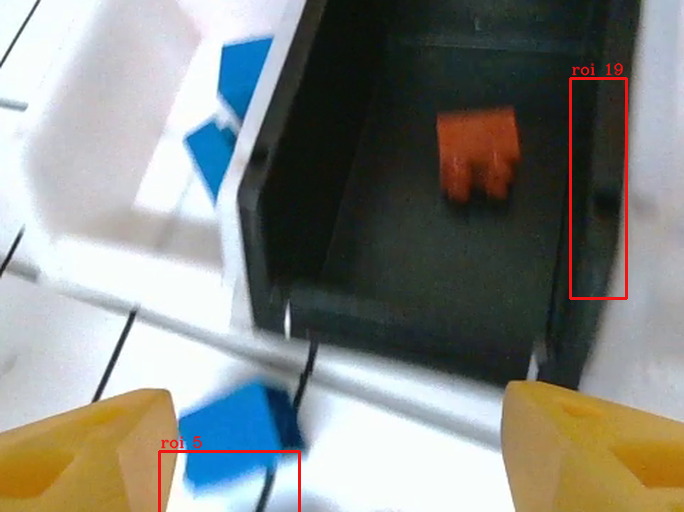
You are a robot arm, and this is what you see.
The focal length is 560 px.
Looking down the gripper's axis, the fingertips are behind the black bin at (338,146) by 17.0 cm.
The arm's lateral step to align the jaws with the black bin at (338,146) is 0.4 cm right.
